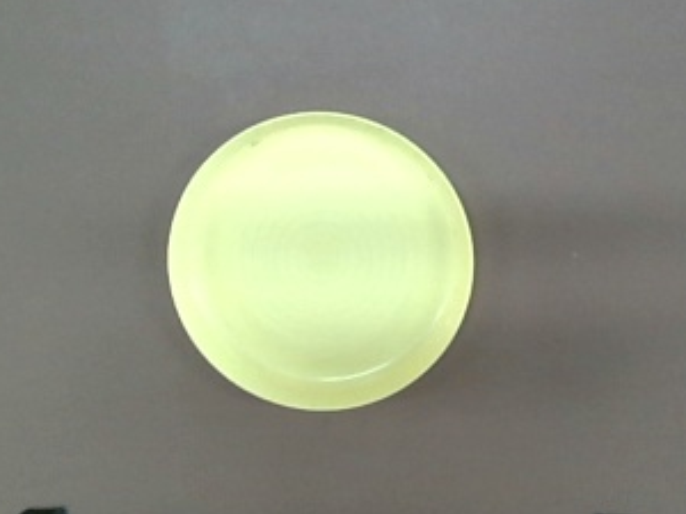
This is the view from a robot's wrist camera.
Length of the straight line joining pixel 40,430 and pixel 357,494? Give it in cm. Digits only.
21.1
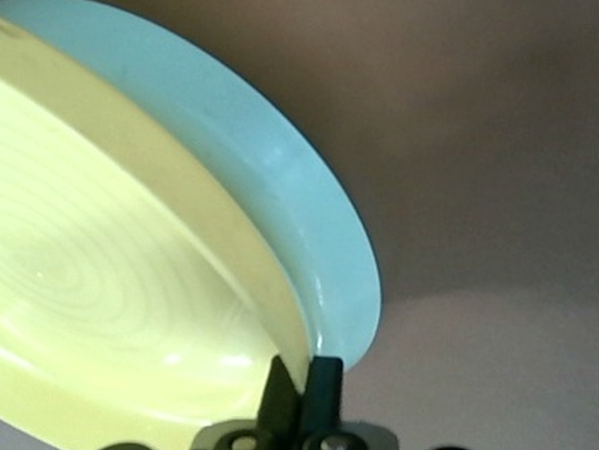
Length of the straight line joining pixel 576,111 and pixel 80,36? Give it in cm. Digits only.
12.3
